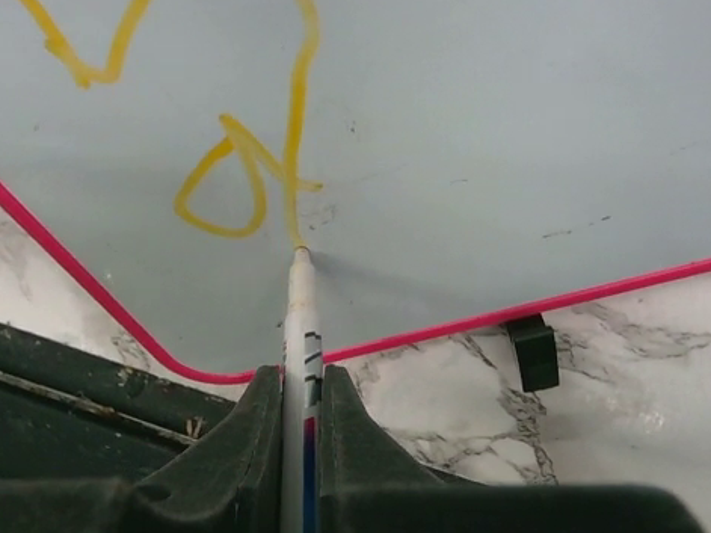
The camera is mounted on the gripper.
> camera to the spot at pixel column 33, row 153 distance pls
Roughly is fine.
Around 15 centimetres.
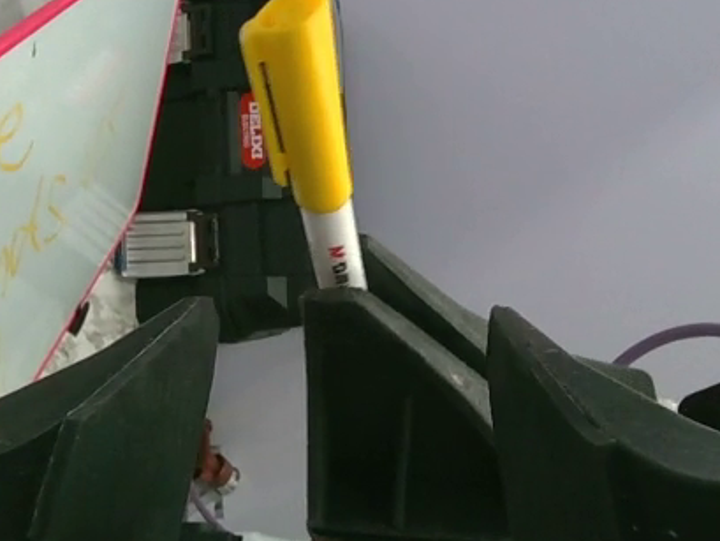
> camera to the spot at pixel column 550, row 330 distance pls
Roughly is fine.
Around 84 centimetres.
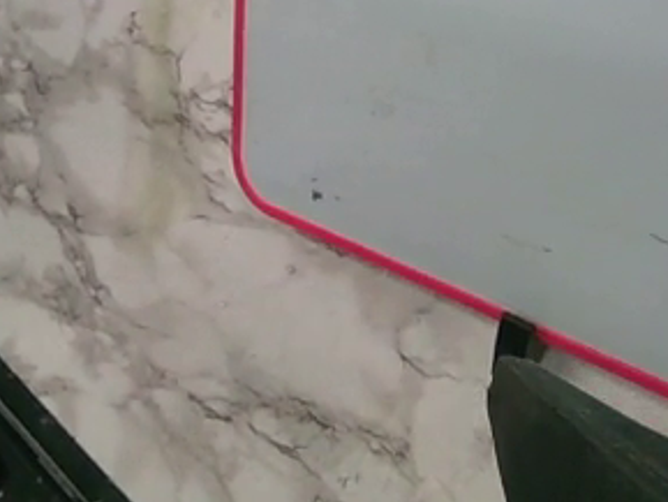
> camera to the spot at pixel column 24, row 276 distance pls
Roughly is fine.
Around 54 centimetres.
